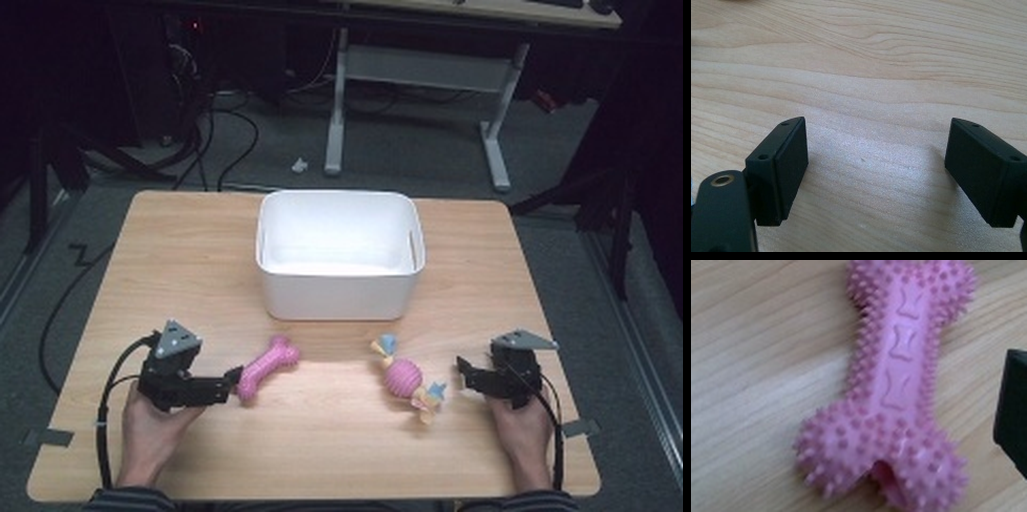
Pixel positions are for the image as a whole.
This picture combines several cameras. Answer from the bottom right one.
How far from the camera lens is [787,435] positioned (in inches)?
6.73

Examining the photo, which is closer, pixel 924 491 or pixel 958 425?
pixel 924 491

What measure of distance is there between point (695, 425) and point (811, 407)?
4.7cm

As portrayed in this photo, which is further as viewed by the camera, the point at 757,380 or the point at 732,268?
the point at 732,268

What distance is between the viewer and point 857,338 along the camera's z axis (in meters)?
0.199

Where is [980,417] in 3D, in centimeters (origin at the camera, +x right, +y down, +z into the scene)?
(5.0, 1.3, 19.5)

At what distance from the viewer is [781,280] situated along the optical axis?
205 mm

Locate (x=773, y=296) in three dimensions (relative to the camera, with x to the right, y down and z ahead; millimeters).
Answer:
(-41, -42, 199)

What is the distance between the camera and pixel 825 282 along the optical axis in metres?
0.210

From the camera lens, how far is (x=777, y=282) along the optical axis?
0.203 m

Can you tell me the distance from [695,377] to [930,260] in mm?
114

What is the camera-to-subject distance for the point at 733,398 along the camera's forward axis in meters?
0.173

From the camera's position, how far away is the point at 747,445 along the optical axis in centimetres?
16.6

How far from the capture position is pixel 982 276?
0.770 ft

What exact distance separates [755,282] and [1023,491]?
145 mm

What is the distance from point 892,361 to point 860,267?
50 millimetres

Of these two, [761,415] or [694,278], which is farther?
[694,278]
